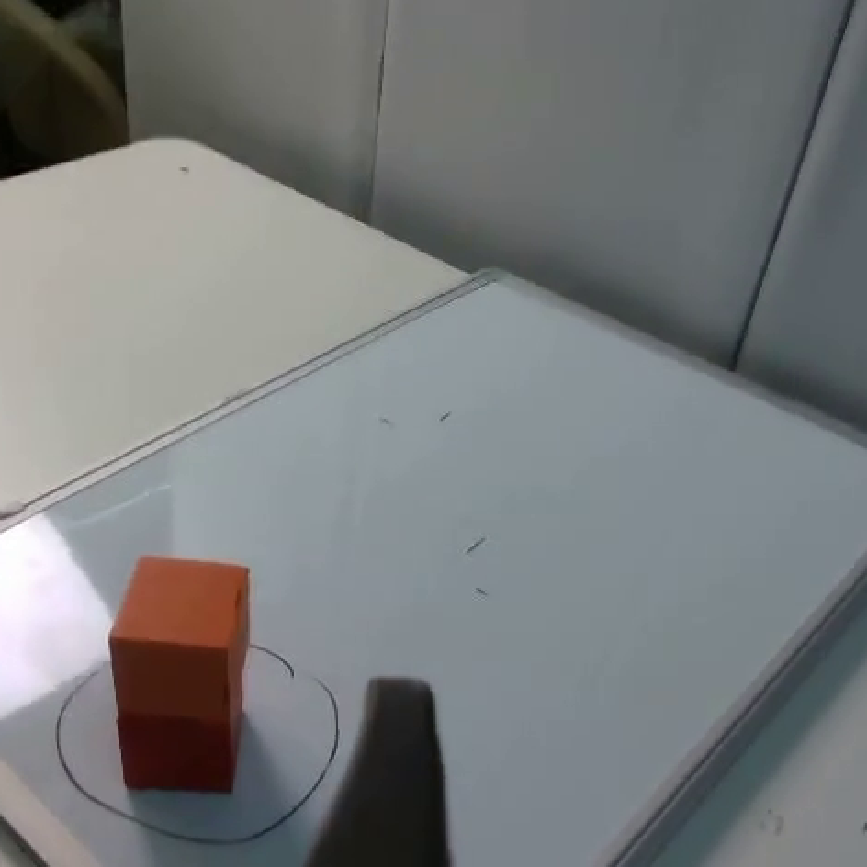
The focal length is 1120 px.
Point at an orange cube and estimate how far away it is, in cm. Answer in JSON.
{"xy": [180, 619], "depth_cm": 46.6}
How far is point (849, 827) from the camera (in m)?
0.53
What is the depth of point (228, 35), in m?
1.15
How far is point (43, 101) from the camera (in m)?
2.10
